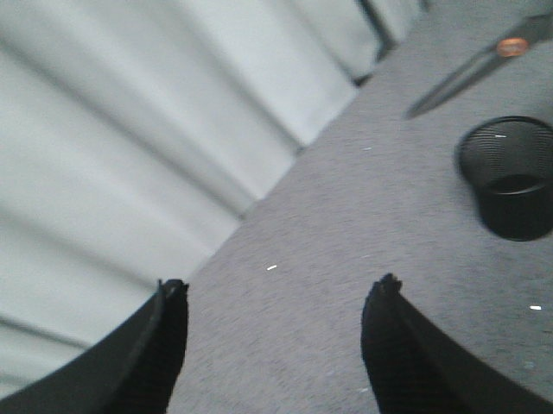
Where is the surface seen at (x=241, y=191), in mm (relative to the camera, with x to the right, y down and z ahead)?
(-54, 2, 637)

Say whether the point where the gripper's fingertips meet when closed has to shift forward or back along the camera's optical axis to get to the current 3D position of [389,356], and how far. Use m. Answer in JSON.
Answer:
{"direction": "back", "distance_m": 0.023}

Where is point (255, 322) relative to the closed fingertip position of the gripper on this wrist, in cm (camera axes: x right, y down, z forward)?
(-2.7, 13.3, 41.9)

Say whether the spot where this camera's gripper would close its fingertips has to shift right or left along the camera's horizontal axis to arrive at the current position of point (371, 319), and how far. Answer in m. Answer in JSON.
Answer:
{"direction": "right", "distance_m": 0.024}

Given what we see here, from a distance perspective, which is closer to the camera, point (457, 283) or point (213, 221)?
point (457, 283)

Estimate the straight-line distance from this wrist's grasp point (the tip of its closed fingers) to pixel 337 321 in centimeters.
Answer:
39.1

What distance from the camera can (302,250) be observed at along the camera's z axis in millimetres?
561

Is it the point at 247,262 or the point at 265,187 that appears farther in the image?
the point at 265,187

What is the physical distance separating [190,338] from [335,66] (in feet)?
1.429

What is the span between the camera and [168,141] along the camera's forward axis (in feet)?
1.766

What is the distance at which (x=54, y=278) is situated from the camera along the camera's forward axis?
1.649 feet

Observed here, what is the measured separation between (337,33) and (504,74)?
240mm

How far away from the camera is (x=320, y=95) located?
0.626 meters

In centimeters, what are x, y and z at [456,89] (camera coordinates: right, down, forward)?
(24.6, -13.8, 58.9)

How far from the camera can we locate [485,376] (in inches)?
2.83

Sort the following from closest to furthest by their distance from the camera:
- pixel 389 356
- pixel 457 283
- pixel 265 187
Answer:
pixel 389 356 → pixel 457 283 → pixel 265 187

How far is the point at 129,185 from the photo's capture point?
0.500m

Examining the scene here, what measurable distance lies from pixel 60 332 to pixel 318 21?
54.1cm

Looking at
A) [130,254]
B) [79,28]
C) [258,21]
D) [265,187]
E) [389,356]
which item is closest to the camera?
[389,356]

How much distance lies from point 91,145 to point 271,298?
281 mm

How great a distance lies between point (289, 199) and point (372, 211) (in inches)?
5.21

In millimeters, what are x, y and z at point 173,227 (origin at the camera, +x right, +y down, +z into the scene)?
(-138, 50, 568)

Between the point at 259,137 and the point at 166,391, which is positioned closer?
the point at 166,391

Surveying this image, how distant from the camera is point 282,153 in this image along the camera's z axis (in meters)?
0.650

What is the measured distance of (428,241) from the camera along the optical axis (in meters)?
0.485

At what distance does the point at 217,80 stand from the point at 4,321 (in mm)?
375

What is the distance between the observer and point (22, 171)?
46.2 cm
